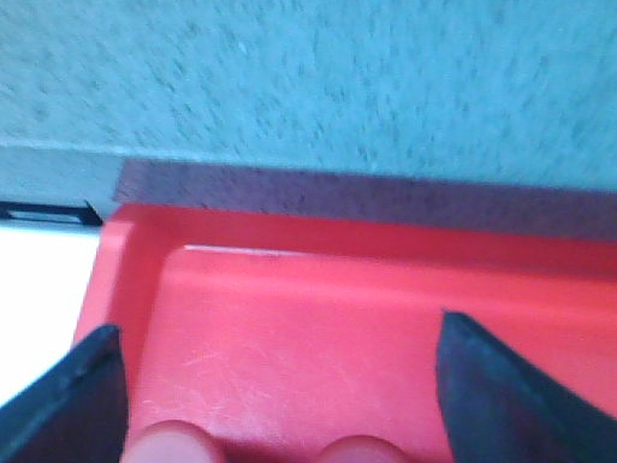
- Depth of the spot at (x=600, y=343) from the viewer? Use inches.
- The depth is 11.0 in.
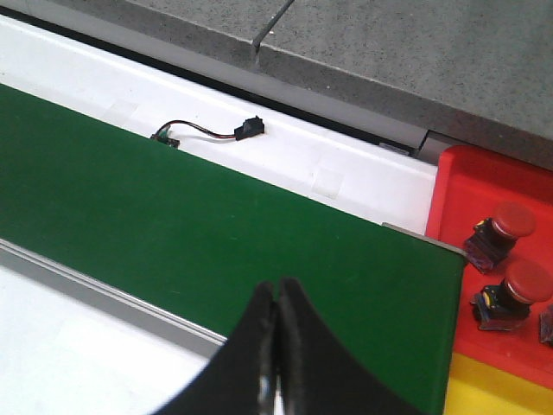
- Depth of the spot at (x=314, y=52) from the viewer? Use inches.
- The depth is 19.5 in.
